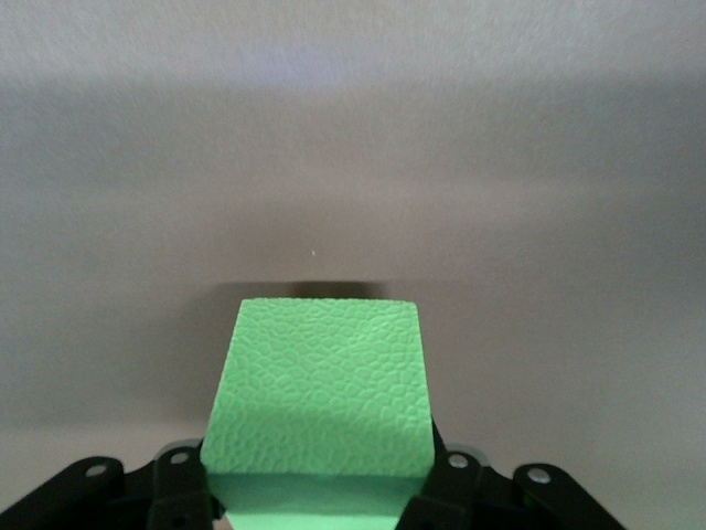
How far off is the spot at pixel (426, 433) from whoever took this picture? Approximately 4.4 in.
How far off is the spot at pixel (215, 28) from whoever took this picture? Approximately 5.1 in.
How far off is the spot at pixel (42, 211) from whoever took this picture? Approximately 6.0 in.
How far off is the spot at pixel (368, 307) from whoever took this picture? Approximately 5.6 in.
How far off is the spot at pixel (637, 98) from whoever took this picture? Approximately 5.7 in.
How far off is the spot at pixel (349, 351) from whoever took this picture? Approximately 5.0 in.
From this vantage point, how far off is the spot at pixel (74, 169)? Approximately 5.8 in.
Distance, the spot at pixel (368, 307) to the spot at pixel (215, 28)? Approximately 3.9 in.
